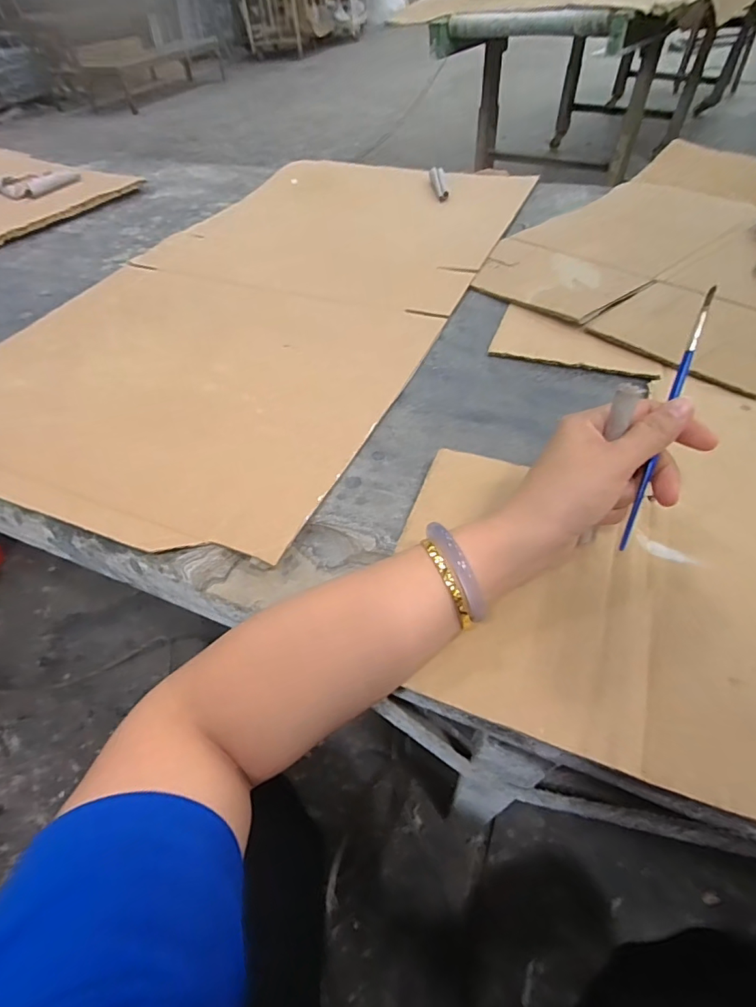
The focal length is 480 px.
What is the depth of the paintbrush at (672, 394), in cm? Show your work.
Opposite edges: (712, 286), (619, 549)
True span parallel to the image plane ≈ 18.0 cm
Span in the image = √((712 − 619)² + (549 − 286)²) = 279 px
Depth = focal length × true span ÷ span in the image = 480 × 18.0 ÷ 279 = 31.0 cm
